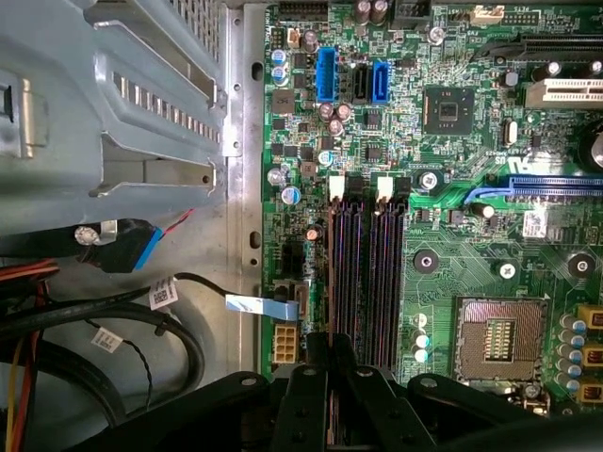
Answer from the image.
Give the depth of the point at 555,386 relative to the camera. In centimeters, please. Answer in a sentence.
The point at 555,386 has a depth from the camera of 18.7 cm.

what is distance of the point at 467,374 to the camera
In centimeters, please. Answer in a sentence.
In camera coordinates, the point at 467,374 has a depth of 18.7 cm.

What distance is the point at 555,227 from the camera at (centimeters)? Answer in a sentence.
The point at 555,227 sits 18.0 cm from the camera.

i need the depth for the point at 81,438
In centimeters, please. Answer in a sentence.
From the lens, the point at 81,438 is about 21.5 cm away.

